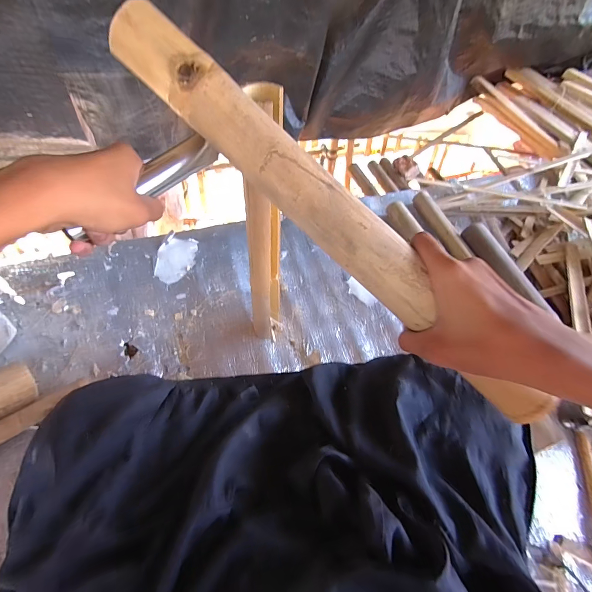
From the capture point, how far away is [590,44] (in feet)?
4.285

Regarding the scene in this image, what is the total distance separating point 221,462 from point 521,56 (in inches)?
72.37

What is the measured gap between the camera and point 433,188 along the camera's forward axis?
45.76 inches

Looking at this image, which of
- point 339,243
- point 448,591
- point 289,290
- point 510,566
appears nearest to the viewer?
point 339,243

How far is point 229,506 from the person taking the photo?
430 millimetres

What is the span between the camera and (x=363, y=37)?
110.1 cm

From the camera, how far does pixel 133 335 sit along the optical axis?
765 millimetres

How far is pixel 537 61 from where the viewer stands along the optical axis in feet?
4.662

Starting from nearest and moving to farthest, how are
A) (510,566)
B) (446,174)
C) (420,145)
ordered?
(510,566) < (420,145) < (446,174)

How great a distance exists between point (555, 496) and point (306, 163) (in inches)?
28.54

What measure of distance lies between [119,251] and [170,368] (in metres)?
0.389

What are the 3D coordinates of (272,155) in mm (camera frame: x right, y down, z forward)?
(-22, -125, 296)

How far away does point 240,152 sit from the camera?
0.302 meters

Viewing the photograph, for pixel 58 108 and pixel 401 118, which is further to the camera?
pixel 401 118

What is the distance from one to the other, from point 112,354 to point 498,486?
73.1 centimetres

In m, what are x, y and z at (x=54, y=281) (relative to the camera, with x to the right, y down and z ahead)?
(-0.602, -0.038, 0.820)

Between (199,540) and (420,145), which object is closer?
(199,540)

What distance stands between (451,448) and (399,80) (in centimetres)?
124.8

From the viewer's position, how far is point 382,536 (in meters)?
0.372

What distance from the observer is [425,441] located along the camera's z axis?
0.492 m

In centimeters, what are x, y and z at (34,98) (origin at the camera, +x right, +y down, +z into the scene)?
(-72.9, -55.1, 90.7)

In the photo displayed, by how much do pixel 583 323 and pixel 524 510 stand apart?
487 millimetres

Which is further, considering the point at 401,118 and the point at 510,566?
the point at 401,118
